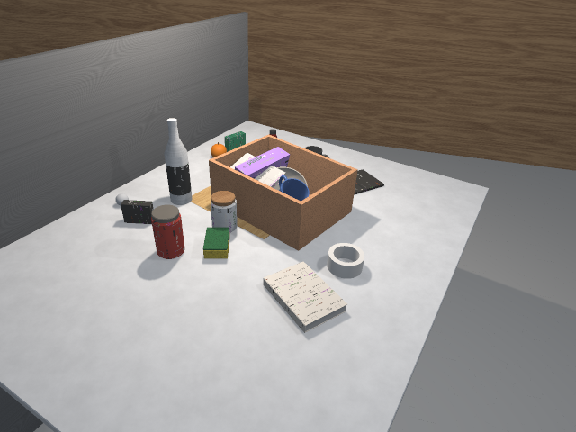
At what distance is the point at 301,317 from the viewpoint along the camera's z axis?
105.2 cm

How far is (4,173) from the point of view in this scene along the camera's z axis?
119.8cm

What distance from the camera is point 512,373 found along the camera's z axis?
1.904m

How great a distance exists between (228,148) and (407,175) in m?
0.768

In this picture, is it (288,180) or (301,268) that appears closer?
(301,268)

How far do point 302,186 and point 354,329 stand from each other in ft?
1.599

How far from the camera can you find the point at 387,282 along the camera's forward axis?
1.210m

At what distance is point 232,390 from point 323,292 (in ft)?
1.142

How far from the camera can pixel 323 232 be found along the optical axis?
139.4cm

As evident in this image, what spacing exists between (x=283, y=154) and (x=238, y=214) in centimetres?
26.8

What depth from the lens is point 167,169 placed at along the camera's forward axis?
56.03 inches

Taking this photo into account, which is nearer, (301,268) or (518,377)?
(301,268)

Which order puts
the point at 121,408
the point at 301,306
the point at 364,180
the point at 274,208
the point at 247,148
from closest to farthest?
the point at 121,408 < the point at 301,306 < the point at 274,208 < the point at 247,148 < the point at 364,180

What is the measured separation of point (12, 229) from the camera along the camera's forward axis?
1271 millimetres

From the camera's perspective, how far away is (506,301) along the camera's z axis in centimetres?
228.0

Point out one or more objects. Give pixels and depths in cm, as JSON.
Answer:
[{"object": "jar", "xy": [167, 231], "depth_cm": 119.0}, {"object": "book", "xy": [304, 296], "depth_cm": 111.1}, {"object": "box", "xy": [235, 140], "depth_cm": 183.5}, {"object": "sponge", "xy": [216, 243], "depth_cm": 125.9}]

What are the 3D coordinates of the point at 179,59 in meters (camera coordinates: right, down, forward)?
(-0.418, -0.602, 1.629)

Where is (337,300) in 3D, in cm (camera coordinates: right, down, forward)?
(13.1, 22.0, 110.6)
